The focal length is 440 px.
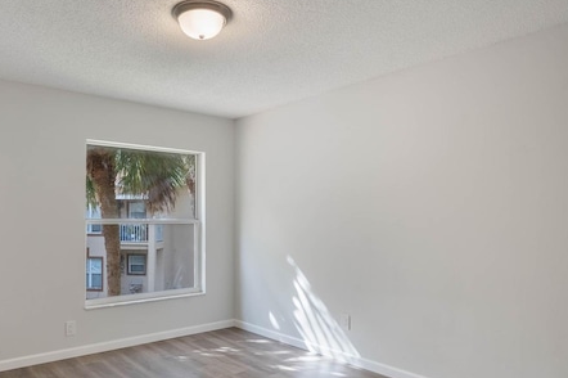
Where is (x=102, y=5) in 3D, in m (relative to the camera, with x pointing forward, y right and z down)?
(2.46, -1.04, -1.04)

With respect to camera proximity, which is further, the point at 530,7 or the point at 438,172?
the point at 438,172

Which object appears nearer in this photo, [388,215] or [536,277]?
[536,277]

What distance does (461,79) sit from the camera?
3.33 meters

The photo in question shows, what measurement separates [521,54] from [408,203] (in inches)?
49.7

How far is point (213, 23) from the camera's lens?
8.24ft

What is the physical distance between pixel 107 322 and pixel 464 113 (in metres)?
3.66

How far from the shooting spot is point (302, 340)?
4380 mm

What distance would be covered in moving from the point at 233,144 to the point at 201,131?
1.57 feet

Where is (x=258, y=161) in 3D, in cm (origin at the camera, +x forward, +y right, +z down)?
(500, -30, -31)

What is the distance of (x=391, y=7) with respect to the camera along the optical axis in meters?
2.60

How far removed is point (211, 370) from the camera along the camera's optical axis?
11.9ft

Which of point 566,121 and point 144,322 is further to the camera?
point 144,322

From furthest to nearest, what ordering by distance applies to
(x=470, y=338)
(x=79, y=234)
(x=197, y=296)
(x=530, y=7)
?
(x=197, y=296) > (x=79, y=234) > (x=470, y=338) > (x=530, y=7)

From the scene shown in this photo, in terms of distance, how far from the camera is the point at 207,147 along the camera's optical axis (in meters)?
5.07

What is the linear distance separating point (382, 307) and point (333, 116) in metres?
1.79

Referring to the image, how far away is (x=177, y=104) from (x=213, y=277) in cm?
200

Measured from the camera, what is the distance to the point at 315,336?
424cm

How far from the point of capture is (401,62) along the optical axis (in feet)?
11.5

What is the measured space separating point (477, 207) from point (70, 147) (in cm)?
351

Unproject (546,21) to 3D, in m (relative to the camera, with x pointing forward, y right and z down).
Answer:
(2.86, 1.59, -1.01)

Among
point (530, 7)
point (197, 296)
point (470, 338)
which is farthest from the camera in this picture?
point (197, 296)

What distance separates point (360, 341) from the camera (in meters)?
3.84
